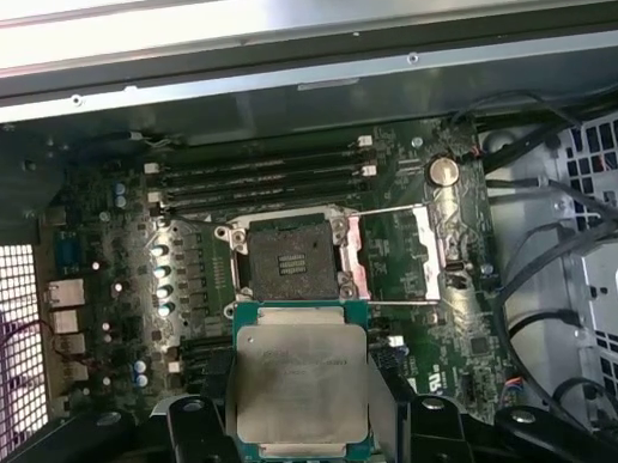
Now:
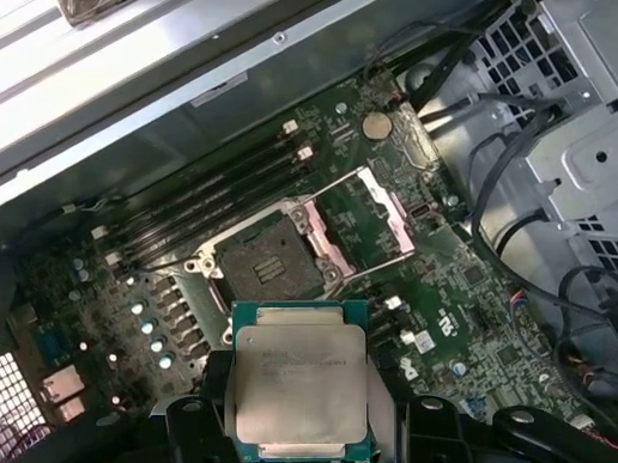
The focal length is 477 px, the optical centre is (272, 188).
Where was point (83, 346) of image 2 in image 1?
[95, 265]
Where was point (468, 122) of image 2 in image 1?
[529, 202]
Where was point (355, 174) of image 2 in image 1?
[410, 208]
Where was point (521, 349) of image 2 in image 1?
hidden
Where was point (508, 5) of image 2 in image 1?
[616, 108]
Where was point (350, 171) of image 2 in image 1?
[406, 204]
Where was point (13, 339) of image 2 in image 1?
[38, 234]
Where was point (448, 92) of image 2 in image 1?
[520, 167]
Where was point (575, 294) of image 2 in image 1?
[568, 402]
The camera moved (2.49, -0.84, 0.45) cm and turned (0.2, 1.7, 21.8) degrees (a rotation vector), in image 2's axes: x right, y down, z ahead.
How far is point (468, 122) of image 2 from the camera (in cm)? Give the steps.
Same point in image 1: (529, 202)
Lens distortion: small
Corrected for the turn = (529, 202) rotated by (-0.2, -1.7, -21.8) degrees = (499, 111)
Disparity in x = 499 - 468 = 31 px
Pixels from centre = 499 - 272 = 227 px
Depth = (focal length · move right - pixels from centre · move ahead) / disparity = (477 · 2.49 - 227 · 0.45) / 31 = (1187.73 - 102.15) / 31 = 1085.58 / 31 = 35.0 cm
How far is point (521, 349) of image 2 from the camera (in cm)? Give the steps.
Same point in image 1: hidden, so can't triangulate
Estimated depth ≈ 32.2 cm
